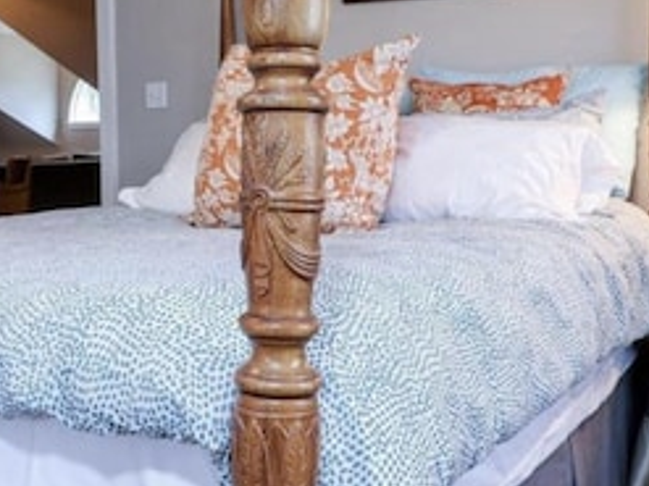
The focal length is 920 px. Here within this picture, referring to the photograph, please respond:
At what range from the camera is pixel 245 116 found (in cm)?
85

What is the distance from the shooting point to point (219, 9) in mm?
3365

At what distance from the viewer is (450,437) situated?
3.60 feet

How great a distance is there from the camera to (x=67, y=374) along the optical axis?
3.32 ft

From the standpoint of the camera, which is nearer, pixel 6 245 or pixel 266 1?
pixel 266 1

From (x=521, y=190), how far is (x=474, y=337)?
3.18ft

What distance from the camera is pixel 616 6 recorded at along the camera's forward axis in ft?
9.15

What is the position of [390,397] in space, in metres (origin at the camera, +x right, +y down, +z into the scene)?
(0.06, 0.16, 1.00)

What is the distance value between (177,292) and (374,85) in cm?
123

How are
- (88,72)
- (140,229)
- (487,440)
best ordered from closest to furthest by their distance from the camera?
(487,440) → (140,229) → (88,72)

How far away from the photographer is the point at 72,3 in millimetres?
5808

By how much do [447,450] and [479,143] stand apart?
4.26 ft

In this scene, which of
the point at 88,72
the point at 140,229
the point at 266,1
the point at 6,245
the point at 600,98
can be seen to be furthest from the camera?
the point at 88,72

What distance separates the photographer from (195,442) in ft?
3.09

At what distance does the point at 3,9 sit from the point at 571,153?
470 cm

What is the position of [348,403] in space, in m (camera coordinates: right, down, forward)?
(0.02, 0.16, 0.96)

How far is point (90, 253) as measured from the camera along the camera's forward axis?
1.46 metres

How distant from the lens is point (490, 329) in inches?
53.2

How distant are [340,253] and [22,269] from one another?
20.0 inches

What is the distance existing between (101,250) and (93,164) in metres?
5.66

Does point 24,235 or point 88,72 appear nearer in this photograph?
point 24,235

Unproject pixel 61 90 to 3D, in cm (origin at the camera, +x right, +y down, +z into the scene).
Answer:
(-253, -147, 857)

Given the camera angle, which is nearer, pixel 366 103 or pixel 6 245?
pixel 6 245
